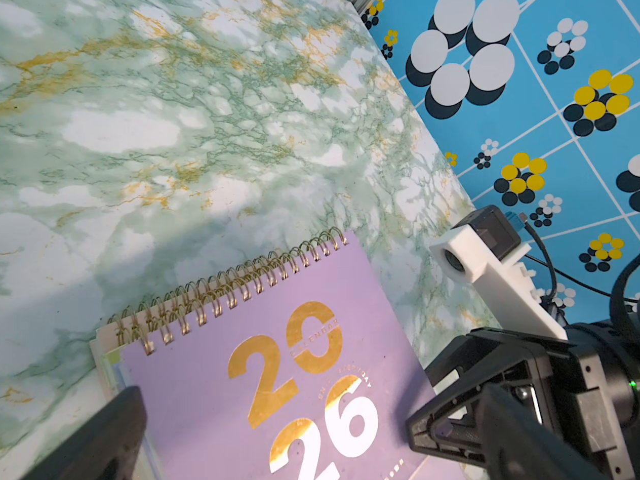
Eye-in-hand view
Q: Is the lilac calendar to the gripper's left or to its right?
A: left
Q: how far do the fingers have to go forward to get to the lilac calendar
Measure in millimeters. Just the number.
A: 56
